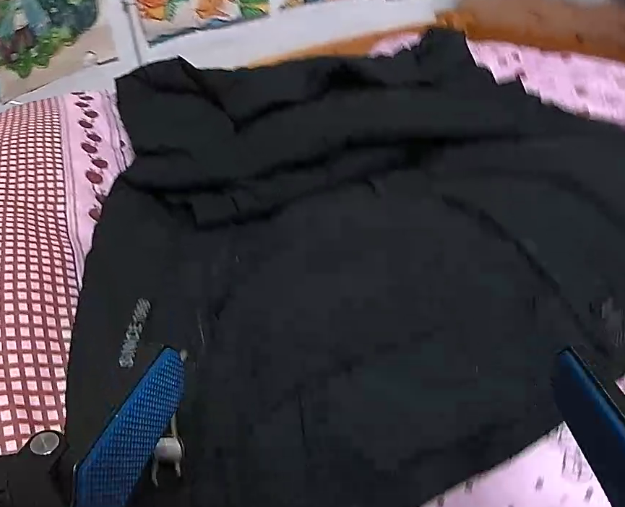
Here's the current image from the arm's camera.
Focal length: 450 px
**How far does the spot at pixel (549, 76) lie from the point of view of this shot?**
About 53.5 cm.

**Estimate, in the real 3D scene, the distance from the small pale printed logo seen at (132, 334) to the spot at pixel (428, 22).**
About 100.9 cm.

**How far back from the lens is the small pale printed logo seen at (132, 334)?**
About 22.2 cm.

**Next: the spot at pixel (565, 467) or the spot at pixel (608, 49), which is closer to the camera?**
The spot at pixel (565, 467).

**Distance of the spot at pixel (14, 228) from the lens?**
About 29.9 cm.

**Give me the range from the camera to the spot at pixel (393, 505).**
About 15.1 cm.

